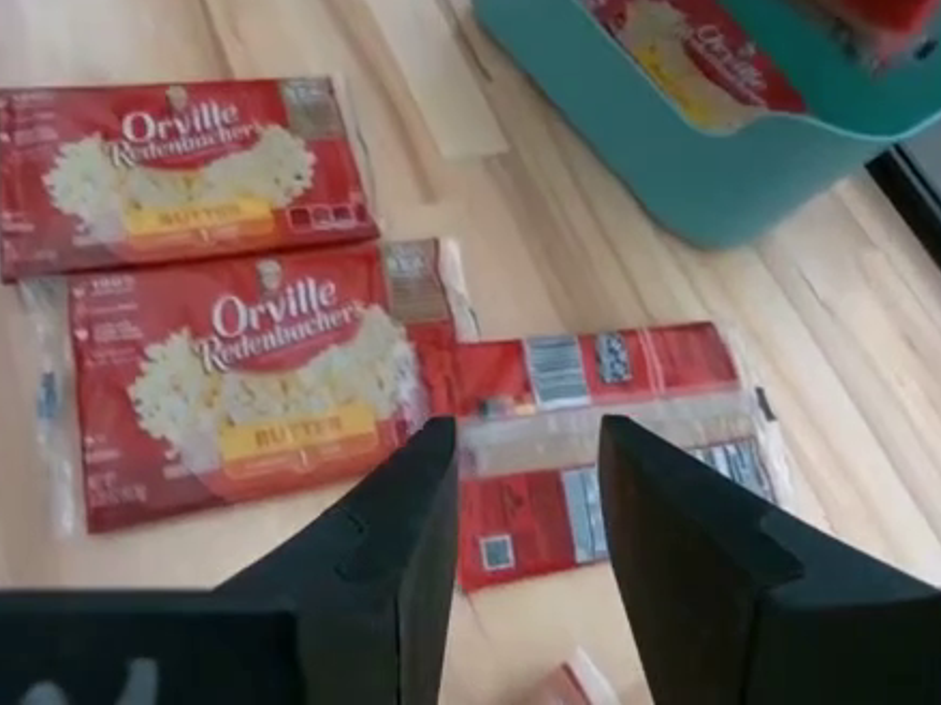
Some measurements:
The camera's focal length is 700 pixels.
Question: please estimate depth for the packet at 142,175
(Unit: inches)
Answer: ~12.5in

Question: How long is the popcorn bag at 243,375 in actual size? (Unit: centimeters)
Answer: ~16.4cm

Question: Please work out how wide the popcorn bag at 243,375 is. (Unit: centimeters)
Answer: ~10.2cm

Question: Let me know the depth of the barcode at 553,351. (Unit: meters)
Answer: ~0.324m

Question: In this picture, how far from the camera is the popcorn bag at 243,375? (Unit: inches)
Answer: ~11.3in

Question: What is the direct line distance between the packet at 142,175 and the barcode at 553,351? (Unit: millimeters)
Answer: ~204mm

